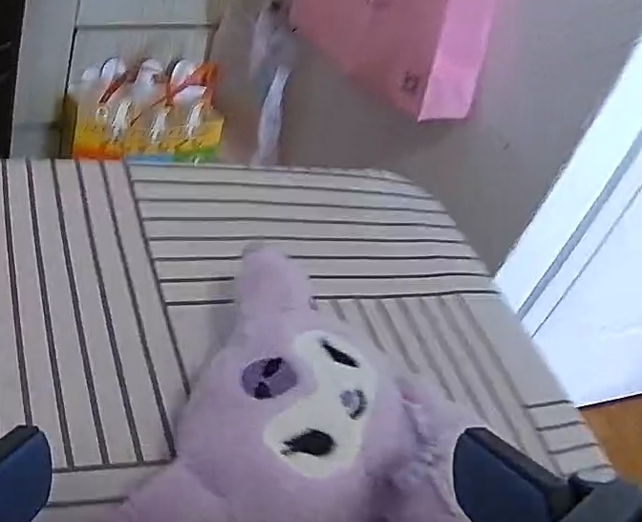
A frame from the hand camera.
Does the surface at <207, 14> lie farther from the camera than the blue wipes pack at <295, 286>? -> I'd need a view that shows the blue wipes pack, and this one doesn't.
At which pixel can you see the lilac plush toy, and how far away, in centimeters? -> <310, 437>, 17.5 centimeters
